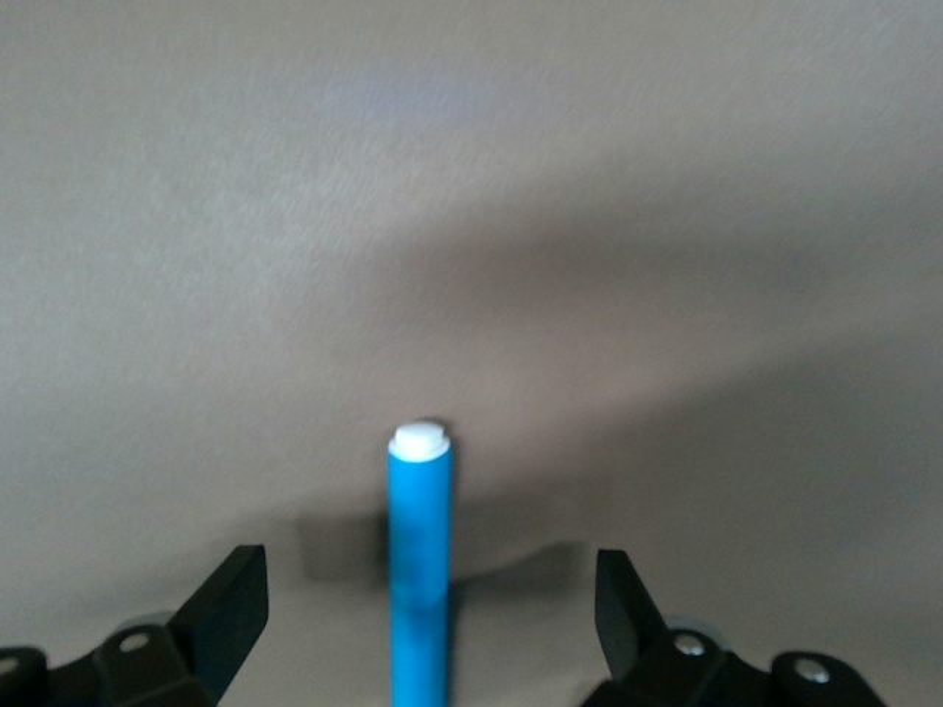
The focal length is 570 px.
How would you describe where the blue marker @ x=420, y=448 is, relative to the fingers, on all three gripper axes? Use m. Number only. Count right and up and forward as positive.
[-0.003, 0.039, -0.016]
